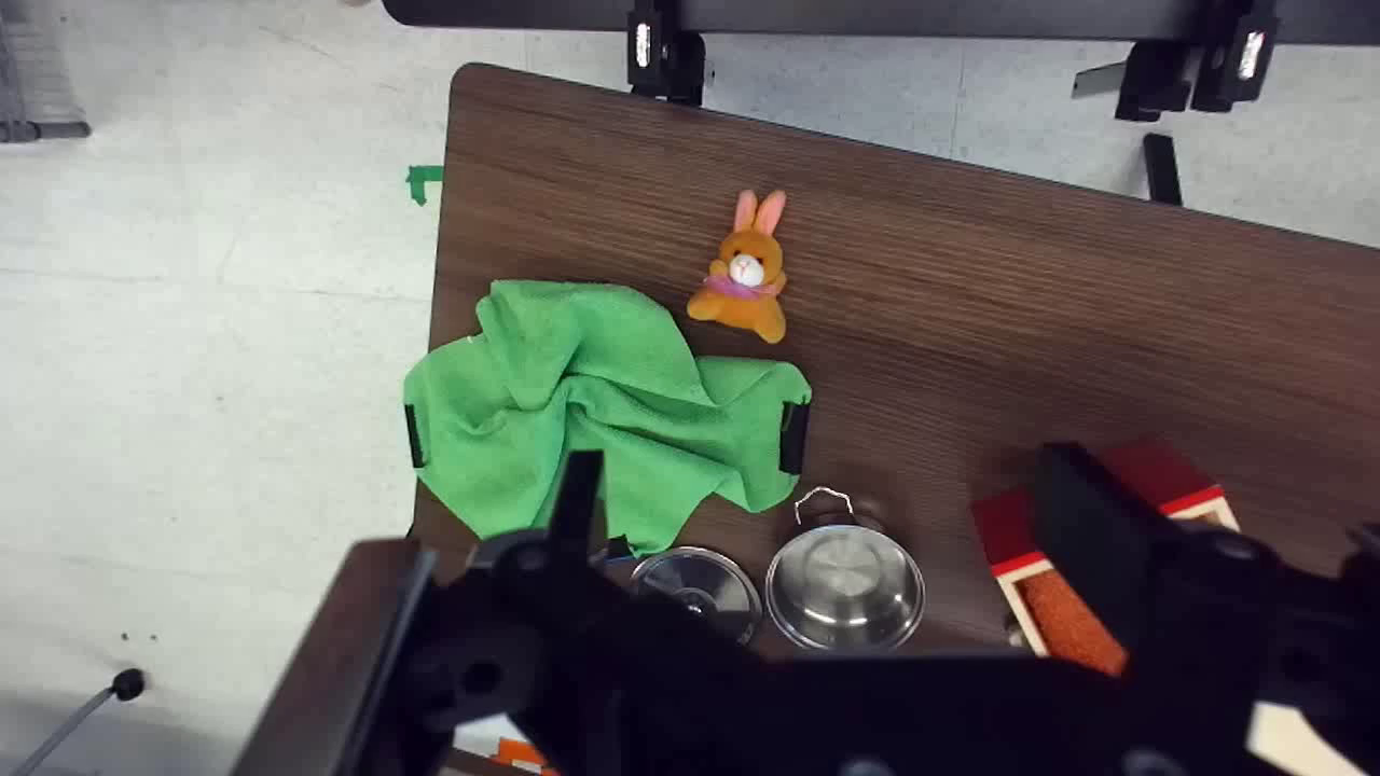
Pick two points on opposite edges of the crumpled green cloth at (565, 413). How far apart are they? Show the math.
Actual size ≈ 27.4 cm
Opposite edges: (402, 395), (795, 440)
Size in pixels = √((795 - 402)² + (440 - 395)²) = 396 px
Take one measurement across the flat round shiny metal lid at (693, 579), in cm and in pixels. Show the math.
Actual size ≈ 8.9 cm
Opposite edges: (648, 558), (762, 612)
Size in pixels = √((762 - 648)² + (612 - 558)²) = 126 px
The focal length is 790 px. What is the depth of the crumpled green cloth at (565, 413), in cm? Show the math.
Distance from the camera = focal length · actual size / size in pixels = 790 · 27.4 / 396 = 54.7 cm
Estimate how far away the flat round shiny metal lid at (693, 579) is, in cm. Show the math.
Distance from the camera = focal length · actual size / size in pixels = 790 · 8.9 / 126 = 55.8 cm
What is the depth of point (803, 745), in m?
0.076
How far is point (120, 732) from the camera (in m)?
1.771
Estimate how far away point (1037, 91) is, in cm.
101.7
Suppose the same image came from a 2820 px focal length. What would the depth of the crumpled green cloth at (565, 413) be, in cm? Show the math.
Distance from the camera = focal length · actual size / size in pixels = 2820 · 27.4 / 396 = 195.1 cm
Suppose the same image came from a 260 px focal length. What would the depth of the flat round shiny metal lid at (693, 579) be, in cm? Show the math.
Distance from the camera = focal length · actual size / size in pixels = 260 · 8.9 / 126 = 18.4 cm
